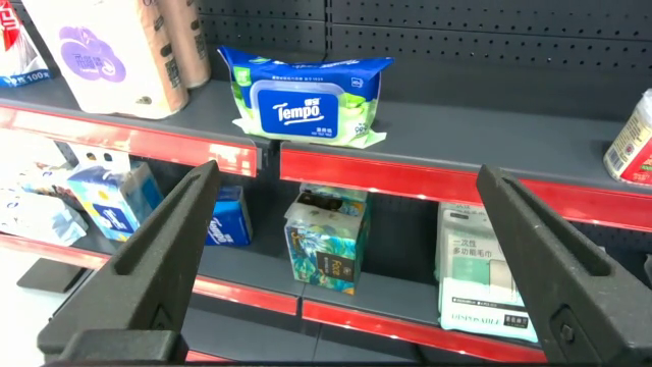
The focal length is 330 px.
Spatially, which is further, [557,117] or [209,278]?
[209,278]

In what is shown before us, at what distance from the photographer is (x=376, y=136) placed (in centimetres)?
43.1

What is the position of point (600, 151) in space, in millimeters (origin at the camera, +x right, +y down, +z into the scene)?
(338, -46, 402)

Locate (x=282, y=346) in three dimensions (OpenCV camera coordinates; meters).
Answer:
(-0.100, 0.405, 0.871)

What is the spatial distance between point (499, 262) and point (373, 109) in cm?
44.9

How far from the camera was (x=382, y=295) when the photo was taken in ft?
2.325

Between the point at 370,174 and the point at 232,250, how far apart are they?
51.1 cm

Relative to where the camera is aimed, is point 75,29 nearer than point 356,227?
Yes

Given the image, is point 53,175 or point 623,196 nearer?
point 623,196

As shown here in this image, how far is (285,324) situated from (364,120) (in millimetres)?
685

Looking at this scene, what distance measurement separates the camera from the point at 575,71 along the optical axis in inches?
22.06

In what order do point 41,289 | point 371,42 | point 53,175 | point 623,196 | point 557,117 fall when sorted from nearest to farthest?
point 623,196 → point 557,117 → point 371,42 → point 53,175 → point 41,289

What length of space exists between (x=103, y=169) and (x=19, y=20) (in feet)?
1.051

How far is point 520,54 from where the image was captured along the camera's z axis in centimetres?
56.8

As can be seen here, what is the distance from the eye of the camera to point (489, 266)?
65.3cm

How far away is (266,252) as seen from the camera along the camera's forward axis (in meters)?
0.798

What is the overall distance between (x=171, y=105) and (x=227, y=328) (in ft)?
2.214

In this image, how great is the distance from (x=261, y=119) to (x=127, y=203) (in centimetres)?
49.5

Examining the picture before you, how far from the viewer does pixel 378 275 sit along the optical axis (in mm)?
746

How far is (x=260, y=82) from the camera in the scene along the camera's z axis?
38.1 cm

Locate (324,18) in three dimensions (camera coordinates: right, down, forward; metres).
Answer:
(0.005, -0.306, 0.603)

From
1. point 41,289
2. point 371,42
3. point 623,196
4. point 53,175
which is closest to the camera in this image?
point 623,196

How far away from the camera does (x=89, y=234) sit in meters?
0.945
